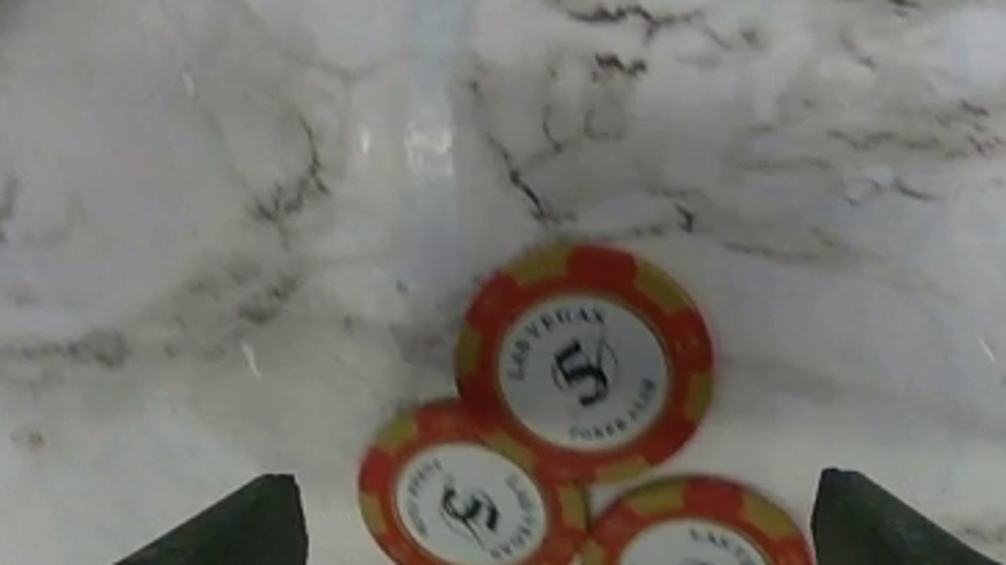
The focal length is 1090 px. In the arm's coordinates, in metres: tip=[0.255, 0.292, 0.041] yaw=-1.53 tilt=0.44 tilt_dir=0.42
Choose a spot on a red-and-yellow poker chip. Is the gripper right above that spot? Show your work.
Red-and-yellow poker chip: at (585, 354)
Where the gripper would land: (589, 417)
Error right in the image ≈ -0.001 m
Error up in the image ≈ 0.010 m
Image right, in the arm's axes = (cos(yaw), sin(yaw)) = (cos(-1.53), sin(-1.53)) = (0.041, -0.999)
Image up, in the arm's axes = (-sin(yaw), cos(yaw)) = (0.999, 0.041)
Move = error right * image right + error up * image up = -0.001 * (0.041, -0.999) + 0.010 * (0.999, 0.041) = (0.010, 0.001) m
Target = tip + move = (0.255, 0.292) + (0.010, 0.001) = (0.265, 0.293) m
Length of the move = sqrt(0.010^2 + 0.001^2) = 0.010 m
Lined up (within 0.02 m)? 0.010 < 0.02, so yes
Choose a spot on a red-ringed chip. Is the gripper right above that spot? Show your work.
Red-ringed chip: at (458, 505)
Where the gripper would land: (589, 417)
Error right in the image ≈ -0.024 m
Error up in the image ≈ -0.021 m
Image right, in the arm's axes = (cos(yaw), sin(yaw)) = (cos(-1.53), sin(-1.53)) = (0.041, -0.999)
Image up, in the arm's axes = (-sin(yaw), cos(yaw)) = (0.999, 0.041)
Move = error right * image right + error up * image up = -0.024 * (0.041, -0.999) + (-0.021) * (0.999, 0.041) = (-0.022, 0.023) m
Target = tip + move = (0.255, 0.292) + (-0.022, 0.023) = (0.233, 0.315) m
Length of the move = sqrt((-0.022)^2 + 0.023^2) = 0.032 m
Lined up (within 0.02 m)? 0.032 >= 0.02, so no
